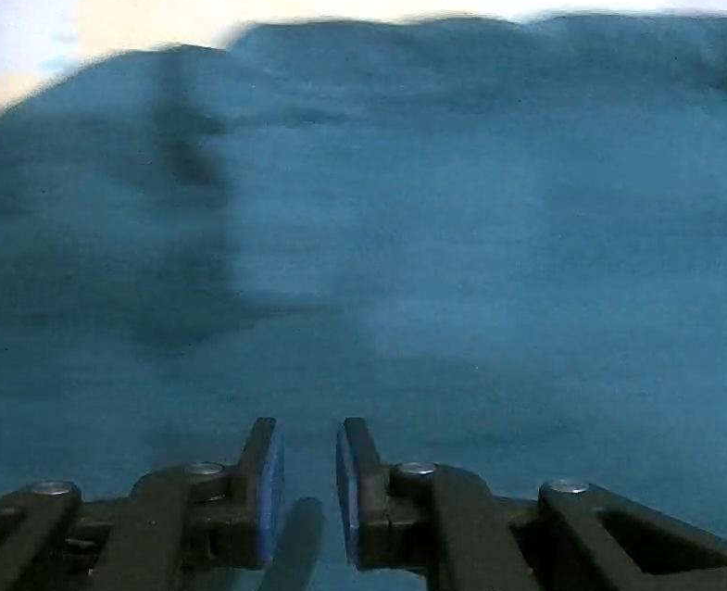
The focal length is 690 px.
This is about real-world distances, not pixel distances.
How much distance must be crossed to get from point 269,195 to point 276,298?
3.7 cm

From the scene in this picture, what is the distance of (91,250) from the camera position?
0.22m

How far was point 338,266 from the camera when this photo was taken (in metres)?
0.22

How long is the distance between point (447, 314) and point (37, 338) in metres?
0.13

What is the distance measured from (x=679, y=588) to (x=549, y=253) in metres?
0.15

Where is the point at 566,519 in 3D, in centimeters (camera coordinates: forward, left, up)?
(8.7, -2.7, -3.0)

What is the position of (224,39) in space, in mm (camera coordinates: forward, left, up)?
(261, 54, 102)

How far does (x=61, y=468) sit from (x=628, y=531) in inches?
6.59

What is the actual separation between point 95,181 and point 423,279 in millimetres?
122

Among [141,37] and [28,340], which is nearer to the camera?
[28,340]

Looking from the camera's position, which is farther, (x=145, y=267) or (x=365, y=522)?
(x=145, y=267)

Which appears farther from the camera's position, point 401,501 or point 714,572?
point 401,501

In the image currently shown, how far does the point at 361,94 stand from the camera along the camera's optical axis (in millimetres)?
243

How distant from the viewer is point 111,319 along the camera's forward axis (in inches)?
8.41

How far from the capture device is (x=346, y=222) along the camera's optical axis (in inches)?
8.74

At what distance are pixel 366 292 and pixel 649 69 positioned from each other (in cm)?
14.1

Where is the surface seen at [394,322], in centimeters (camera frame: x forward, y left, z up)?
(20.8, -0.9, -0.8)

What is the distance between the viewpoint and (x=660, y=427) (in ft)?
0.61

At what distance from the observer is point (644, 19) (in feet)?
0.83

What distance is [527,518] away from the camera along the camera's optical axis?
0.09 metres

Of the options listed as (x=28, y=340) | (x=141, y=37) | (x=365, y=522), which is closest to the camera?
(x=365, y=522)

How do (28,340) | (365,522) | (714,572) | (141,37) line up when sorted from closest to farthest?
(714,572) → (365,522) → (28,340) → (141,37)

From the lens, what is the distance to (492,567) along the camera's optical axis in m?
0.07
